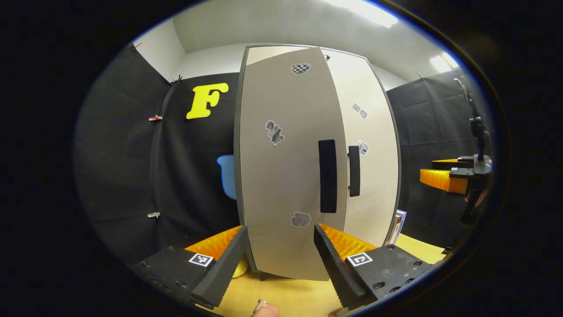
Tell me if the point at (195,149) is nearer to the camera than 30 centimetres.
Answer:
nope
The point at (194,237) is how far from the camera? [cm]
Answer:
approx. 71.8 centimetres
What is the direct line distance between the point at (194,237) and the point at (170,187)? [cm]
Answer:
approx. 43.9 centimetres
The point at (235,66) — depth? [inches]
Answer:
approx. 36.1 inches
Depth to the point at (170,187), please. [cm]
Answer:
approx. 70.5 centimetres
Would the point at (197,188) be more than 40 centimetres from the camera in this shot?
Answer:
yep
